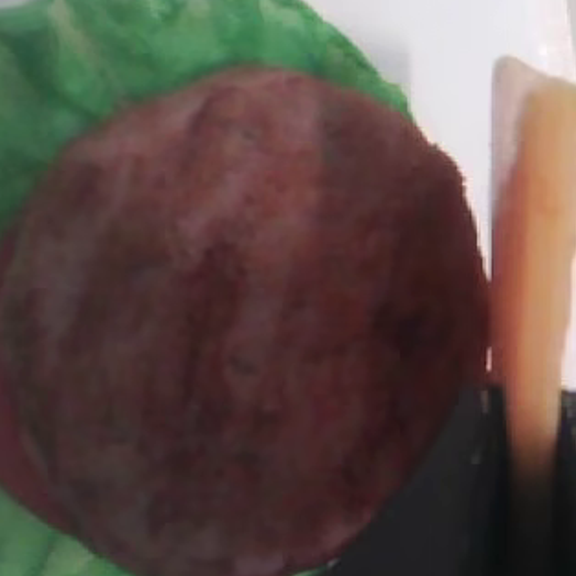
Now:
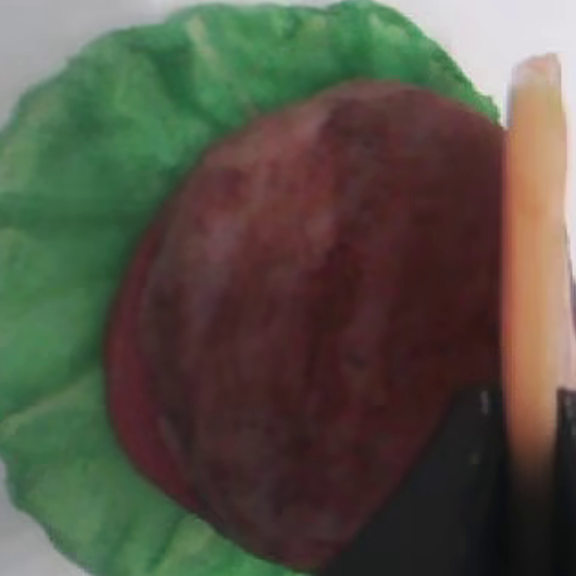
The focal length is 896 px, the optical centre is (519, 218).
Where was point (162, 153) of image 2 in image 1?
[26, 146]
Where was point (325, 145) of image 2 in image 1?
[199, 137]
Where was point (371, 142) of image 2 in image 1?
[252, 133]
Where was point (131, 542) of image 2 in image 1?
[0, 564]
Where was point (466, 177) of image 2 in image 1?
[362, 169]
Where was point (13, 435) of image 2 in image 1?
out of view
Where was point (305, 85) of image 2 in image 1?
[188, 72]
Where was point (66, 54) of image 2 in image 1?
out of view
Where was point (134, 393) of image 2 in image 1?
out of view
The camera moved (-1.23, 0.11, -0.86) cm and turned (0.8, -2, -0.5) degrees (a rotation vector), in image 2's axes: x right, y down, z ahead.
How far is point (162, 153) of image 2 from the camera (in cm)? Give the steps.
Match in image 1: (26, 146)
Lens distortion: small
Corrected for the turn = (26, 146) rotated by (-0.8, 2, 0.5) degrees = (67, 156)
Parallax in x = 67 - 162 = -95 px
Pixels from centre = 67 - 519 = -452 px
Depth = (focal length · move right - pixels from centre · move ahead) / parallax = (896 · (-1.23) - (-452) · (-0.86)) / (-95) = (-1102.08 - 388.72) / (-95) = -1490.8 / (-95) = 15.7 cm
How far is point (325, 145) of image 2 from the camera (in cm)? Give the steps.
Match in image 1: (199, 137)
Lens distortion: small
Corrected for the turn = (199, 137) rotated by (-0.8, 2, 0.5) degrees = (235, 148)
Parallax in x = 235 - 325 = -90 px
Pixels from centre = 235 - 519 = -284 px
Depth = (focal length · move right - pixels from centre · move ahead) / parallax = (896 · (-1.23) - (-284) · (-0.86)) / (-90) = (-1102.08 - 244.24) / (-90) = -1346.32 / (-90) = 15.0 cm
